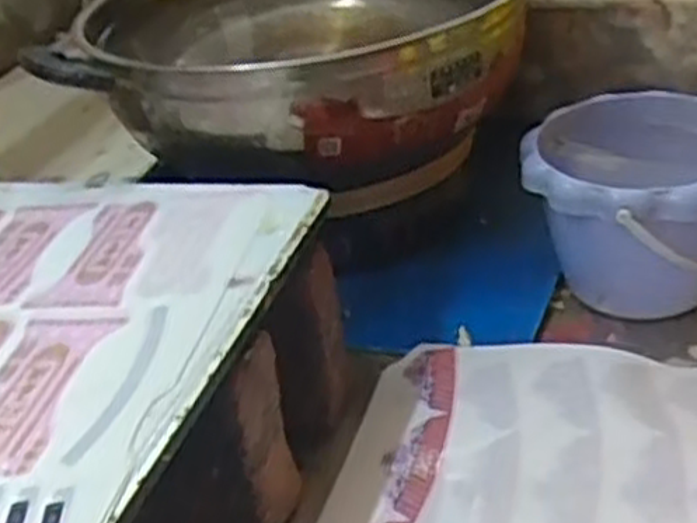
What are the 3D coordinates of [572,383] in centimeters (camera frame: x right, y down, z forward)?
(14.0, 7.6, 59.4)

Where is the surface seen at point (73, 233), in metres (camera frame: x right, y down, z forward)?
(-0.160, -0.017, 0.579)

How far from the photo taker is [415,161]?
0.68 metres

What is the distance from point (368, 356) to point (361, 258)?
0.11 meters

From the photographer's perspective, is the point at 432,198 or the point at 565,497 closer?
the point at 565,497

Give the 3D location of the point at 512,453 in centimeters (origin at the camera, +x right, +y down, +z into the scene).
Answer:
(9.5, 11.1, 55.5)

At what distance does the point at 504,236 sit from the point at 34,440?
45.1 centimetres

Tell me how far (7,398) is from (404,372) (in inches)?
10.54

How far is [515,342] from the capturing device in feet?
2.10

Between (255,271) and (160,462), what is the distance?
0.432 ft

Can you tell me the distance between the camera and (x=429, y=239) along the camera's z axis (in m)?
0.75

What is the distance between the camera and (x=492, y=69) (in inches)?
25.91

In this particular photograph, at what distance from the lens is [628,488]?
1.720 ft

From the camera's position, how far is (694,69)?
880 millimetres

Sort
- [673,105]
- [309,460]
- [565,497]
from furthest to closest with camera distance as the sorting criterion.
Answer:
[673,105]
[309,460]
[565,497]

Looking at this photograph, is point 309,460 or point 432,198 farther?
point 432,198

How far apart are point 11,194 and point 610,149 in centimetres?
42.9

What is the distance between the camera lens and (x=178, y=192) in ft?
1.99

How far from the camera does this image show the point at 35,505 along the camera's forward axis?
15.51 inches

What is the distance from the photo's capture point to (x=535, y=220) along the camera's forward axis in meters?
0.78

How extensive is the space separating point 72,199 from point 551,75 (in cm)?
48.7

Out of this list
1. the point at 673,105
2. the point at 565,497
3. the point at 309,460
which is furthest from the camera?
the point at 673,105

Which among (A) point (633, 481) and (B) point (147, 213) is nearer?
(A) point (633, 481)
